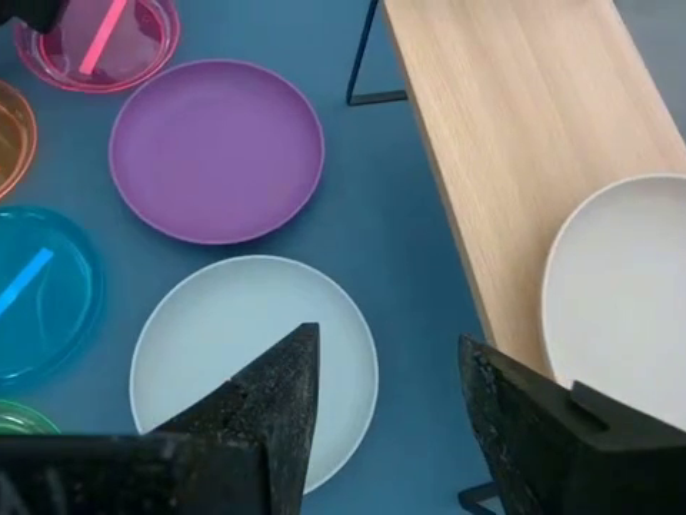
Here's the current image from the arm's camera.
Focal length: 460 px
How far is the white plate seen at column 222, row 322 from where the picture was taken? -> Around 15.7 inches.
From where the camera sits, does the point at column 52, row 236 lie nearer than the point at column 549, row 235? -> No
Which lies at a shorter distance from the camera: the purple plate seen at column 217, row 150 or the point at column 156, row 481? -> The point at column 156, row 481 is nearer.
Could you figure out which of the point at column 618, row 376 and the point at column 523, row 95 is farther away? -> The point at column 523, row 95 is farther.
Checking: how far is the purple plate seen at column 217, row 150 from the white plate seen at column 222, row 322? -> I'd say 6.6 inches.
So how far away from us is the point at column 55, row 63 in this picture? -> 18.0 inches from the camera.
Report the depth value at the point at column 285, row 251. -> Roughly 17.0 inches from the viewpoint.
